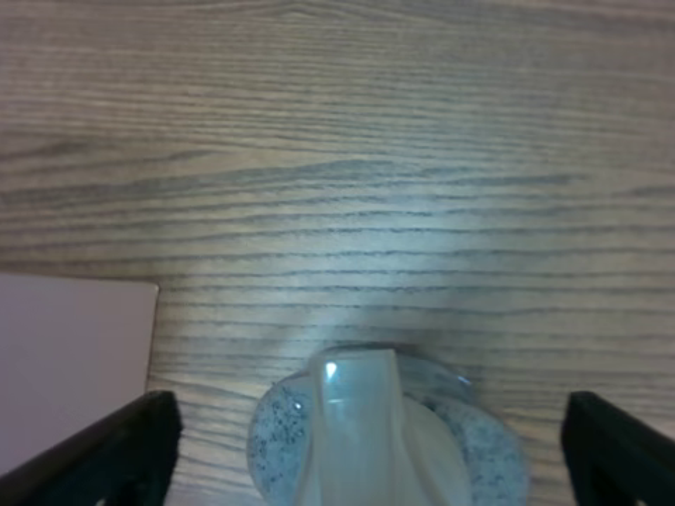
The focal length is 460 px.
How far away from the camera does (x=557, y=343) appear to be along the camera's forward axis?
0.22m

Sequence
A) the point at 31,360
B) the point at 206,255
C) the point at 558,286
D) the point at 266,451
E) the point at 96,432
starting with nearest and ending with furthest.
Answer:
the point at 96,432, the point at 266,451, the point at 31,360, the point at 558,286, the point at 206,255

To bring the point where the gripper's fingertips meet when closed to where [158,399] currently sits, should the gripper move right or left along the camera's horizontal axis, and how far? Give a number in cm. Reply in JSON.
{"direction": "left", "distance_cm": 4.0}

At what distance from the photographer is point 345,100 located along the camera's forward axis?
24.2cm

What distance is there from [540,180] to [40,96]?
278mm

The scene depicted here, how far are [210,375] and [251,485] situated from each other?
0.06 meters

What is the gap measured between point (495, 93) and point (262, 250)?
14.6cm

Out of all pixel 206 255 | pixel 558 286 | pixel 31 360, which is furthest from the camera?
pixel 206 255

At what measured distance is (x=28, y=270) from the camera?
0.835 ft

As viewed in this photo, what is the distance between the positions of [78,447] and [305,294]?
0.544 ft

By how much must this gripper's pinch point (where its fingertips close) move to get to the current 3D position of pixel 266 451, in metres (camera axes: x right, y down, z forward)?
(-0.026, 0.024, 0.040)

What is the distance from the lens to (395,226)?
0.23 meters

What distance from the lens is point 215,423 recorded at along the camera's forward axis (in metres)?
0.23

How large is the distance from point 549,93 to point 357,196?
112mm

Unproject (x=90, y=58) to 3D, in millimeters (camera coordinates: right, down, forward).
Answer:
(-139, -110, 264)

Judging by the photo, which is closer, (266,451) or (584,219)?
(266,451)

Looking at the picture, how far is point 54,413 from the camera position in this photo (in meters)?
0.17

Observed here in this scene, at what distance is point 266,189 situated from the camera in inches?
9.55

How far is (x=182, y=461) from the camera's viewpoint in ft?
0.77

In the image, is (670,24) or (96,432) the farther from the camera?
(670,24)

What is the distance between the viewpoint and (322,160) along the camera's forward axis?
0.24 m

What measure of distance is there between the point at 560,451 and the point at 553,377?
3.5 cm

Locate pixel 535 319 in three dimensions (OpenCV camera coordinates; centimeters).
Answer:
(9.7, 3.3, 21.8)

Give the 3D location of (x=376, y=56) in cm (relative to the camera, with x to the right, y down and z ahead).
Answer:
(2.1, -10.5, 24.2)

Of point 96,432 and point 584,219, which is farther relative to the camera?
point 584,219

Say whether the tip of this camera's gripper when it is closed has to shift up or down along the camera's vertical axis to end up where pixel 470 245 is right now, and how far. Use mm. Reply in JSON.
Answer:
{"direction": "up", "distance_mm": 38}

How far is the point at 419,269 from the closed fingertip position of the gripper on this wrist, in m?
0.14
